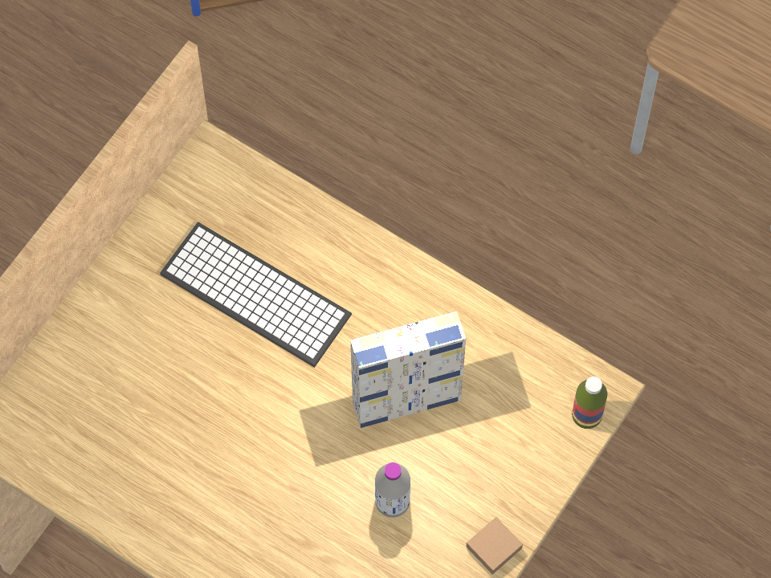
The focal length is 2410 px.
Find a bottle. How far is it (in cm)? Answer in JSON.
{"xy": [392, 490], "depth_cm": 435.4}
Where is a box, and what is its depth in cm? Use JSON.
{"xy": [407, 369], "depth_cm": 433.7}
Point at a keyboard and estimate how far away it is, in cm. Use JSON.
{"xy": [255, 294], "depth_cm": 463.7}
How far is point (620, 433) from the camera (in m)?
5.424
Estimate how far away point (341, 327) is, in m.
4.616
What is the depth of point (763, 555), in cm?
531.1
